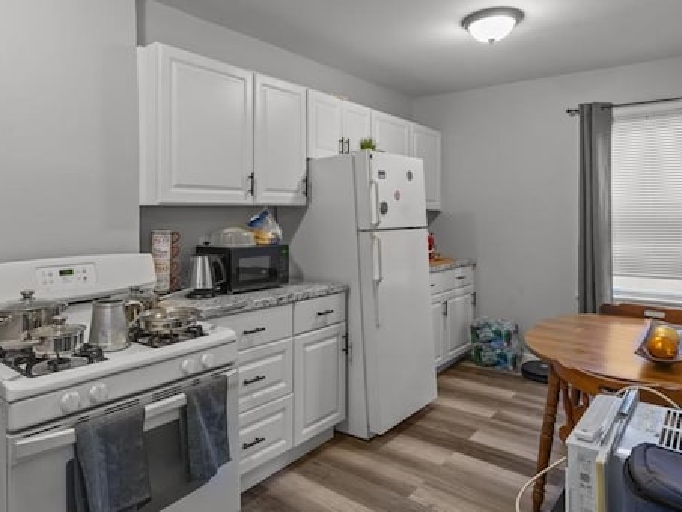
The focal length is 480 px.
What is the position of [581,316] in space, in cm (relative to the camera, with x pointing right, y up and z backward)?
(130, -33, -273)

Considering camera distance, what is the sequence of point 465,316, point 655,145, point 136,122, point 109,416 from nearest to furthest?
point 109,416, point 136,122, point 655,145, point 465,316

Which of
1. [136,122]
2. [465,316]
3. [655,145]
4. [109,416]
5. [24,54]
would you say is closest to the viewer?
[109,416]

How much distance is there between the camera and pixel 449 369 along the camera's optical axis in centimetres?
422

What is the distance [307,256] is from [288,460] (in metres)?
1.19

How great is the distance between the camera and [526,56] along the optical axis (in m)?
3.55

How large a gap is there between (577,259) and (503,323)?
2.57 ft

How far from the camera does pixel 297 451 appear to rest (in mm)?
2693

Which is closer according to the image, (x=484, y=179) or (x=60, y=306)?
(x=60, y=306)

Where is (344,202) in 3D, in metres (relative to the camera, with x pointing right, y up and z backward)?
(0.01, 0.32, -2.89)

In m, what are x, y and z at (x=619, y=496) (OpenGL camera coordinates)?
(0.43, -0.37, -0.79)

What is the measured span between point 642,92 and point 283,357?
3.31 metres

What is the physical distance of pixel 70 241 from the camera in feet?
6.52

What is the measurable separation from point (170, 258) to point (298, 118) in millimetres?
1185

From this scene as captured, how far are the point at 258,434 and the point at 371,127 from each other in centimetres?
232

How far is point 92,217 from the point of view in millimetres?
2064

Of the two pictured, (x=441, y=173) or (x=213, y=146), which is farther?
(x=441, y=173)

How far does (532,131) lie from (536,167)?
311mm

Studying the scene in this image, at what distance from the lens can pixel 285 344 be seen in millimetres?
2518

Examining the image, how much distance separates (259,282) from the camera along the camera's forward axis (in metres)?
2.65

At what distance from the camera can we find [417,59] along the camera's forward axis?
3.59 meters

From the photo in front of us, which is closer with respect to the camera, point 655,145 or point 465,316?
point 655,145

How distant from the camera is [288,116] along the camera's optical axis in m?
2.88
